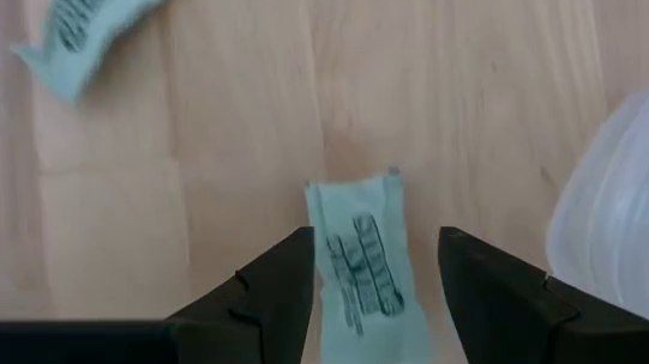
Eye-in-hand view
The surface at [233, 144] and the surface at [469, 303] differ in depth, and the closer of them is the surface at [469, 303].
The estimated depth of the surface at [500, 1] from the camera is 0.127 m.
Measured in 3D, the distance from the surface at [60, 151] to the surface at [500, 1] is 0.157 m.
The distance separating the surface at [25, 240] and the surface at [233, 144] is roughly 0.077 m.
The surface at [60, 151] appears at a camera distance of 0.132 m.
